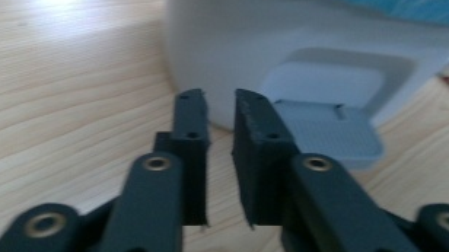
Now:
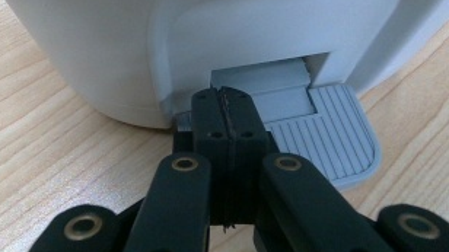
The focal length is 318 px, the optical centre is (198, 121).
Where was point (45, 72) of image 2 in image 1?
[154, 82]
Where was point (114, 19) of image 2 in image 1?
[255, 58]
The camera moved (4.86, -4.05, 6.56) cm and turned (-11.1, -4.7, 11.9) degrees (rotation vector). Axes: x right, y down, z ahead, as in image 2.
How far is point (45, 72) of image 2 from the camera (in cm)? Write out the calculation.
Match in image 1: (154, 82)
Lens distortion: small
With the camera's turn undone = (154, 82) rotated by (11.1, 4.7, -11.9) degrees = (165, 26)
Parallax in x = 165 - 45 = 120 px
Pixels from centre = 165 - 198 = -33 px
Depth = (focal length · move right - pixels from centre · move ahead) / parallax = (318 · 4.86 - (-33) · 6.56) / 120 = (1545.48 - (-216.48)) / 120 = 1761.96 / 120 = 14.7 cm
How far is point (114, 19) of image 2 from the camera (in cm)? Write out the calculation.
Match in image 1: (255, 58)
Lens distortion: small
With the camera's turn undone = (255, 58) rotated by (11.1, 4.7, -11.9) degrees = (265, -25)
Parallax in x = 265 - 114 = 151 px
Pixels from centre = 265 - 198 = 67 px
Depth = (focal length · move right - pixels from centre · move ahead) / parallax = (318 · 4.86 - 67 · 6.56) / 151 = (1545.48 - 439.52) / 151 = 1105.96 / 151 = 7.3 cm
